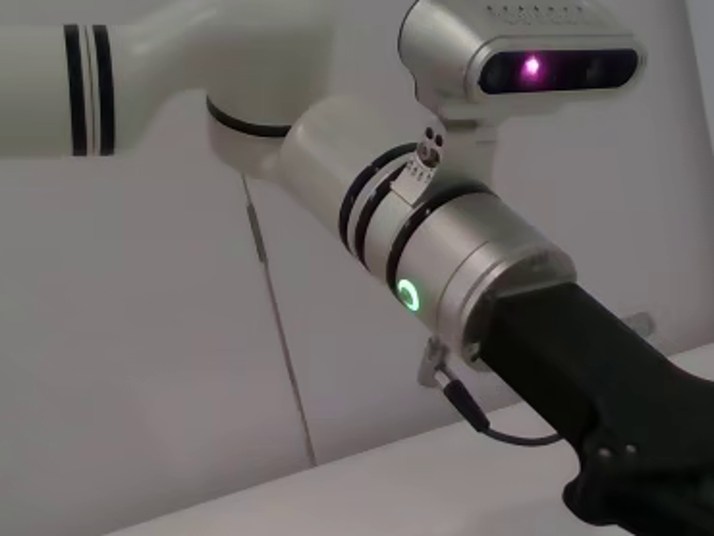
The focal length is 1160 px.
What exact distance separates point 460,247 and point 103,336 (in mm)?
465

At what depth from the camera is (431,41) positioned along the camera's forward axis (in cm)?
46.4

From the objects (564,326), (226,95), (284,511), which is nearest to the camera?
(564,326)

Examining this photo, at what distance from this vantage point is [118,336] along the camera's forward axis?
875 millimetres

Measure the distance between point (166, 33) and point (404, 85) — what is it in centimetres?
40.0

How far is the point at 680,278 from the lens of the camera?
0.998 m

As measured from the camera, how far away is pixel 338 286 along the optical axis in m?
0.913

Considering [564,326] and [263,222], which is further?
[263,222]

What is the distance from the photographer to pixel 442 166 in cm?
49.2

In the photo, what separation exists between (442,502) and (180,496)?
0.220 m

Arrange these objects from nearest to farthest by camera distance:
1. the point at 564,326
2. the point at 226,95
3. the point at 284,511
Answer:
the point at 564,326
the point at 226,95
the point at 284,511

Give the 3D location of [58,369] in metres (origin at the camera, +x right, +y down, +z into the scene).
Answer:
(-0.214, 0.073, 0.868)

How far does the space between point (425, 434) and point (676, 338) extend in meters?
0.243

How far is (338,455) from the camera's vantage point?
935 millimetres

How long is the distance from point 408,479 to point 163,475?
7.36 inches

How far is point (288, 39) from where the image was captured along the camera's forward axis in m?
0.542

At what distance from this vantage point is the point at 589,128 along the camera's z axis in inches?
37.58

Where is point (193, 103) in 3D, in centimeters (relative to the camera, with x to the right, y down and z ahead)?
(-11.9, -12.1, 86.5)

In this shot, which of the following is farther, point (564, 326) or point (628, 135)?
point (628, 135)

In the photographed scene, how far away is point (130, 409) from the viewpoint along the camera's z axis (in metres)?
0.885

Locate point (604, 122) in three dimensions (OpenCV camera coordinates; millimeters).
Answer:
(206, -121, 958)

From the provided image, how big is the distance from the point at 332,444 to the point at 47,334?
233 millimetres
